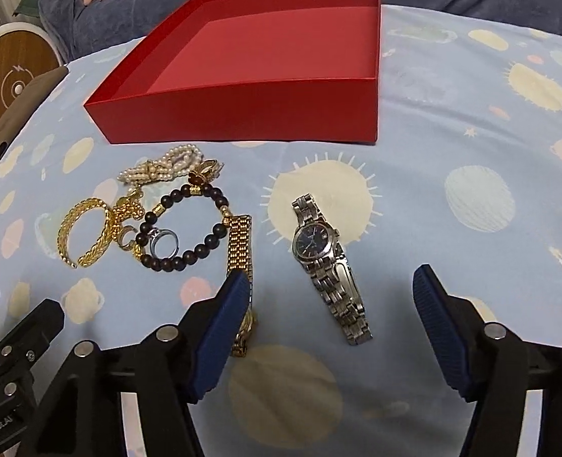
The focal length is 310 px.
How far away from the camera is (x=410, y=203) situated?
0.160 m

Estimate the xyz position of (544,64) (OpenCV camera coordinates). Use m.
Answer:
(0.262, -0.159, 0.194)

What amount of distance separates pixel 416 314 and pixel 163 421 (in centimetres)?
11.8

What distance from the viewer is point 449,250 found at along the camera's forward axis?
0.142 m

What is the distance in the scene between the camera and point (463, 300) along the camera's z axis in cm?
8.4

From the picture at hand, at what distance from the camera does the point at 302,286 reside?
0.153 m

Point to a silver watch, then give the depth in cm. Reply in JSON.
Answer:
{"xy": [328, 264], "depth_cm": 14.8}

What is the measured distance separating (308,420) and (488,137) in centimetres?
20.1

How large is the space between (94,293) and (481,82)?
1.089ft

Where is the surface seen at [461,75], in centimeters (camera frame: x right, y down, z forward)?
(14.7, -12.5, 20.2)

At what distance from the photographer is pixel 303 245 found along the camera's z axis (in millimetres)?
160

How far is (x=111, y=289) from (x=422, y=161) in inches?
8.34

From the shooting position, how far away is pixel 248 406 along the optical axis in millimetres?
128

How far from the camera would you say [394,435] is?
0.107 m

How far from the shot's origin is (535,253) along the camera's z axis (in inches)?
4.97

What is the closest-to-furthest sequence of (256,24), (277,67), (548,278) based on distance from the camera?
(548,278), (277,67), (256,24)

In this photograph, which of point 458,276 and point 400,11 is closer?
point 458,276

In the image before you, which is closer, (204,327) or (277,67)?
(204,327)
